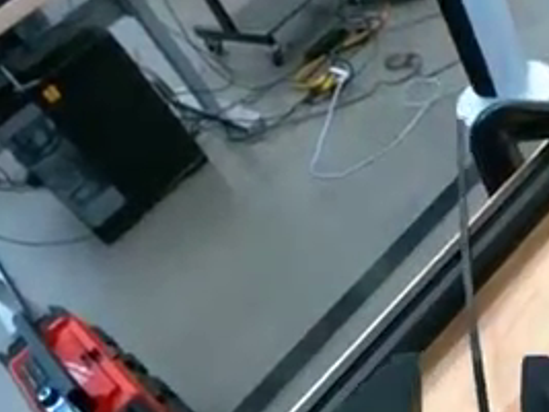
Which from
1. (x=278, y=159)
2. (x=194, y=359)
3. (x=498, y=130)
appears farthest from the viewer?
(x=278, y=159)

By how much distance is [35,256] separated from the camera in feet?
9.021

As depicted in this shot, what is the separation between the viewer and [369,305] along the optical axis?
163.1cm

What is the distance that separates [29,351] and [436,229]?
0.966 metres

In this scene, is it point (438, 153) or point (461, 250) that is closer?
point (461, 250)

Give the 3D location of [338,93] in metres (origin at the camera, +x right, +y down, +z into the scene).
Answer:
(0.240, -0.403, 2.454)

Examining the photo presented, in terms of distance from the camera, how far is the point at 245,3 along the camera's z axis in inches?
123.20

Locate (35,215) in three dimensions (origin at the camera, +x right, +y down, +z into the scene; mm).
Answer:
(-955, 49, 3005)

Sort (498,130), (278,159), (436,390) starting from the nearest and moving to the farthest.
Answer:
(436,390) → (498,130) → (278,159)

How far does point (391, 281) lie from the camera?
5.414 feet

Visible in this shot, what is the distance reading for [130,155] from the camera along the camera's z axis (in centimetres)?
247.5

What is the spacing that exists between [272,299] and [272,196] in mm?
454

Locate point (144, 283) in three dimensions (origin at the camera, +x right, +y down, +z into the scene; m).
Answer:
(-0.397, 0.250, 2.234)

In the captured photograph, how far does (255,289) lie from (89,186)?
2.834 feet

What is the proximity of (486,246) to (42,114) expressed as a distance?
2.194 metres

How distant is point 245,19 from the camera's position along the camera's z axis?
2.906 metres

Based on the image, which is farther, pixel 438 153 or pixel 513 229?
pixel 438 153

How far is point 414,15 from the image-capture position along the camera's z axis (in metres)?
2.573

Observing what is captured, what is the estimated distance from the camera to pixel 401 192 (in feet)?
6.146

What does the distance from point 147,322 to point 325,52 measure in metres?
1.292

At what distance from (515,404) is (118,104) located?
7.378 feet

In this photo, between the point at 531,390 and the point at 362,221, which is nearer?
the point at 531,390

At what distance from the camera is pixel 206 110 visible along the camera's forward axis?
2.686 metres
